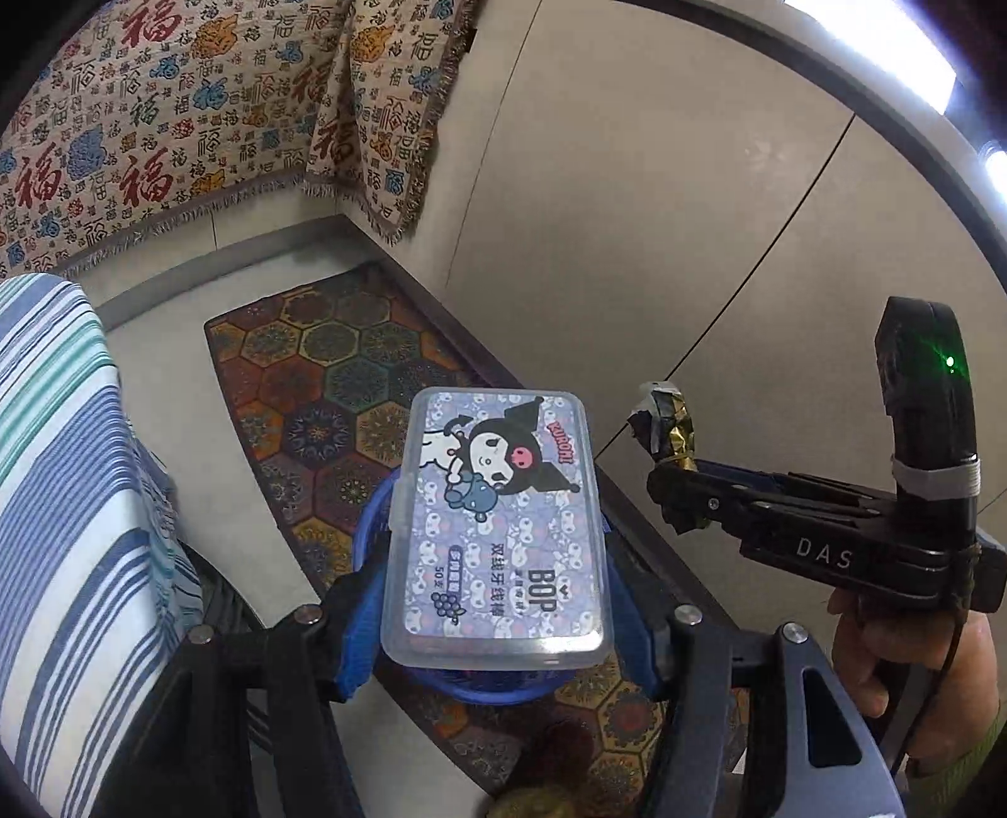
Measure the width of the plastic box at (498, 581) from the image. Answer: Approximately 2.2 inches.
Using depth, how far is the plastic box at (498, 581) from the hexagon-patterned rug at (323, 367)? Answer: Approximately 28.4 inches.
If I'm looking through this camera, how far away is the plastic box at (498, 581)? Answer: Approximately 3.4 inches.
